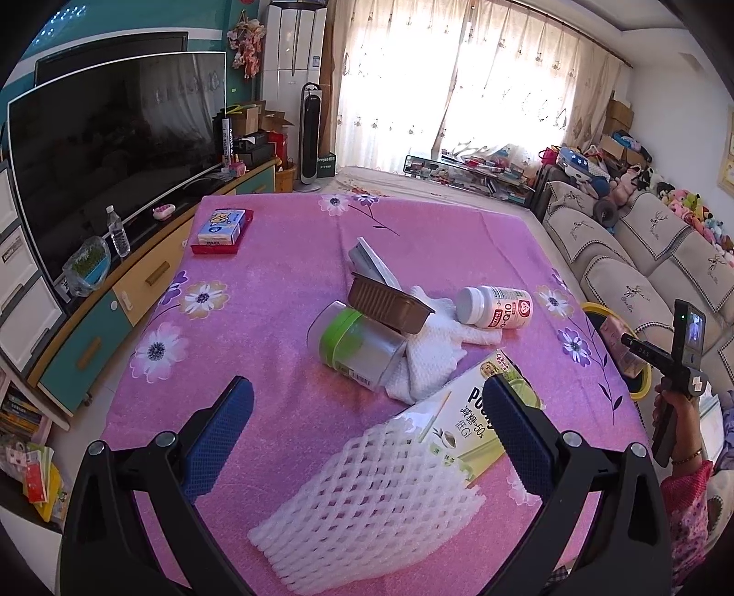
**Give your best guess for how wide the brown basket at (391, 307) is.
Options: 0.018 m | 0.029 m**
0.029 m

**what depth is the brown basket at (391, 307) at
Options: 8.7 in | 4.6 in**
8.7 in

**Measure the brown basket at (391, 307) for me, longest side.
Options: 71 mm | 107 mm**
71 mm

